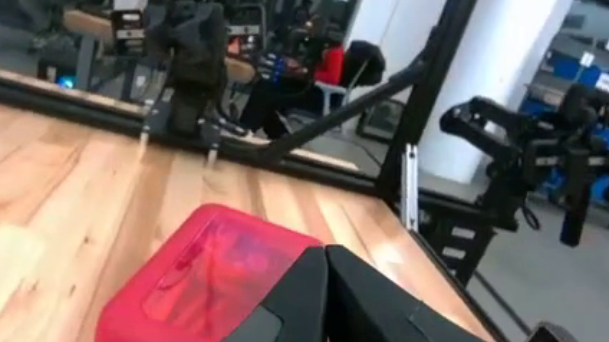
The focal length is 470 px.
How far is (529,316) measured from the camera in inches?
102.05

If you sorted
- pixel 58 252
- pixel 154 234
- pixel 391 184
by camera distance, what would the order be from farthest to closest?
pixel 391 184 → pixel 154 234 → pixel 58 252

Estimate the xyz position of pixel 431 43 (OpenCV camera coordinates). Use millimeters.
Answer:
(201, -202, 758)

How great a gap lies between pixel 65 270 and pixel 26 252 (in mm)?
39

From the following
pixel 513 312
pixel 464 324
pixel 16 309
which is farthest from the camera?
pixel 513 312

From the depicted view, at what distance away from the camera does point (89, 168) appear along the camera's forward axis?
0.556m

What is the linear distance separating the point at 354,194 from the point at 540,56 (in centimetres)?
429.7

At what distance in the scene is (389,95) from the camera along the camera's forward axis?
2.512 ft

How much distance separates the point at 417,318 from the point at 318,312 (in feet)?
0.048

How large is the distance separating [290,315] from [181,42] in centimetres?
51.4

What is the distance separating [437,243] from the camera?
87.6 centimetres

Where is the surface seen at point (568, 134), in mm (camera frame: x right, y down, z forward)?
(455, -63, 830)

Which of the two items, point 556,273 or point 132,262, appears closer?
point 132,262

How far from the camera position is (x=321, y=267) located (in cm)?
9.1

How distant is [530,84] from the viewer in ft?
15.285

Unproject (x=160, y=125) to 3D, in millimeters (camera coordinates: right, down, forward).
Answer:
(-227, -71, 718)

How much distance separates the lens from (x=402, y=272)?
0.577 meters

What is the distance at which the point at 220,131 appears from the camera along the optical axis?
769 mm

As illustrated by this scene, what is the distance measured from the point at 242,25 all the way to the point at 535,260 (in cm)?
346.1

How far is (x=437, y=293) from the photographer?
552mm

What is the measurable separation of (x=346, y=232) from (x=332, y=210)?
68mm

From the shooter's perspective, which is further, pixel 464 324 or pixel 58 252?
pixel 464 324

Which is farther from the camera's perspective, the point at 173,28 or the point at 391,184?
the point at 391,184
